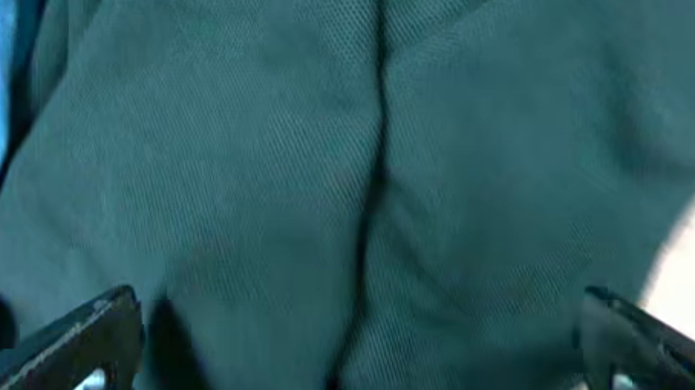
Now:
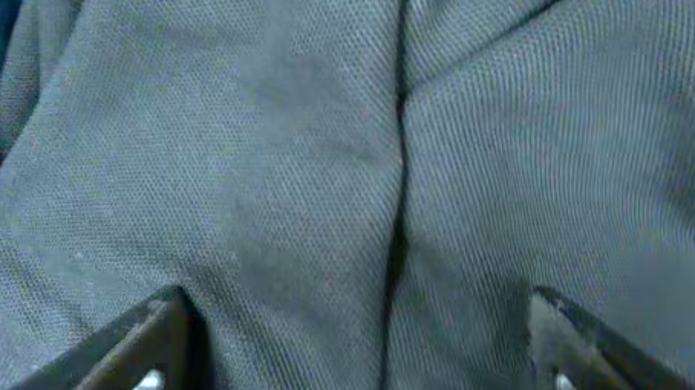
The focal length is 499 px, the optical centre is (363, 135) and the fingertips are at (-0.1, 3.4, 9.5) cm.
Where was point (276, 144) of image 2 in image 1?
[272, 102]
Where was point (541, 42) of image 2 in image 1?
[499, 14]
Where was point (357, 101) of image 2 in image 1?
[343, 63]
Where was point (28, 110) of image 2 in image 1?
[58, 77]
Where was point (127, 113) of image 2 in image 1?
[144, 78]
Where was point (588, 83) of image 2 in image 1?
[539, 46]
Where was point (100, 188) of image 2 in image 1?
[118, 143]
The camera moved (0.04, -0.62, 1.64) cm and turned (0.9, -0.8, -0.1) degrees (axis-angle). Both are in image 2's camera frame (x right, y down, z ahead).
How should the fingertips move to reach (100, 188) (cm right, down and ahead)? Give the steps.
Match in image 1: (118, 143)
Lens distortion: small
Without the rotation = (118, 143) rotated by (-0.9, 0.8, 0.1) degrees = (126, 150)
Disparity in y = 150 - 188 = -38 px
Pixels from centre = 150 - 135 = 15 px
Depth = (focal length * move down - pixels from centre * move ahead) / disparity = (499 * (-0.62) - 15 * 1.64) / (-38) = (-309.38 - 24.6) / (-38) = -333.98 / (-38) = 8.8 cm
Right of the camera = (x - centre x) * depth / focal length = (100 - 363) * 8.8 / 499 = -4.6 cm
Down from the camera = (y - centre y) * depth / focal length = (188 - 135) * 8.8 / 499 = 0.9 cm
Offset = (right, down, depth) - fingertips = (-4.6, 0.9, 8.8) - (-0.1, 3.4, 9.5) = (-4.5, -2.5, -0.7) cm
Between the fingers? no
